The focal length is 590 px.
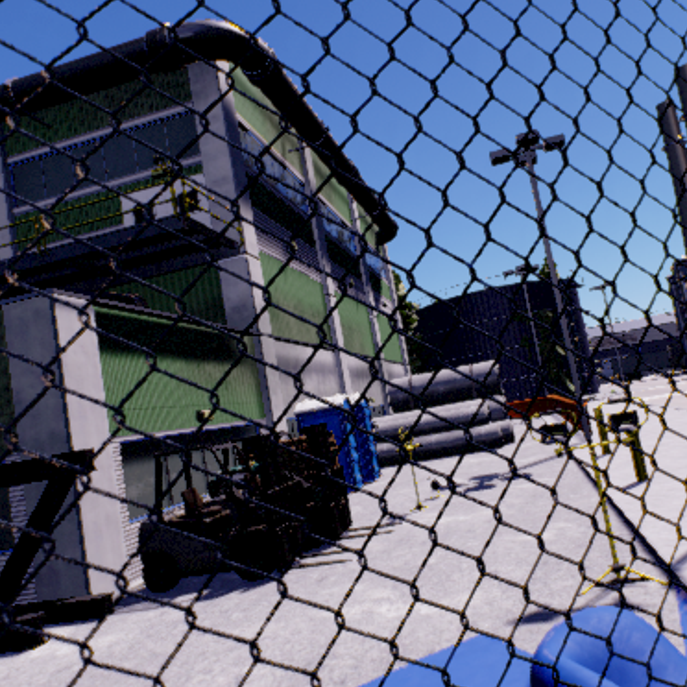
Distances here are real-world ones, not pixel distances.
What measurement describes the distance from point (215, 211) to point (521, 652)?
16.0 meters

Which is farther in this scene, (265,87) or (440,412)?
(440,412)

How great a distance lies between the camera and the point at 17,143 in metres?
20.9

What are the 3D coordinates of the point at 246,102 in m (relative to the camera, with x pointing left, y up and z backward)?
(3.31, 8.47, -21.23)

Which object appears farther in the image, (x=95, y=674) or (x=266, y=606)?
(x=266, y=606)

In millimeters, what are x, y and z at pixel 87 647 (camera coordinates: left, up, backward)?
(312, -375, -753)

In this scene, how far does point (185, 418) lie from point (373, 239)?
27.9 metres

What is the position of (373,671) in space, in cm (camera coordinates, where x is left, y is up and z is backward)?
(-29, -290, -519)

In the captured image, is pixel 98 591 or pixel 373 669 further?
pixel 98 591

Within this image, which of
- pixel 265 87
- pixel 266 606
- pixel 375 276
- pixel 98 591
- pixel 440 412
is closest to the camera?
pixel 266 606

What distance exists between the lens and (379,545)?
10.0m

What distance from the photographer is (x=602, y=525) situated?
8429 millimetres

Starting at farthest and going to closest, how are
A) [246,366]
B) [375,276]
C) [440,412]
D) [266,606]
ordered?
[375,276]
[440,412]
[246,366]
[266,606]

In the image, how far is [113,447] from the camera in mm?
10981

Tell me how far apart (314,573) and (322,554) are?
84 cm

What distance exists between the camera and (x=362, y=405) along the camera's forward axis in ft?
65.8

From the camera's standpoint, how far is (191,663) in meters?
6.31

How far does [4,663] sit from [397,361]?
32383 millimetres

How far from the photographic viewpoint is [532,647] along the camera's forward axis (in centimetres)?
498

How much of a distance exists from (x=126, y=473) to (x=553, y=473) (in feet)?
31.3

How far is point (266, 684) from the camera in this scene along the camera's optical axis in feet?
17.7

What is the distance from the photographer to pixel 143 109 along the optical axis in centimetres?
1958

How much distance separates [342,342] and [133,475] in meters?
15.3
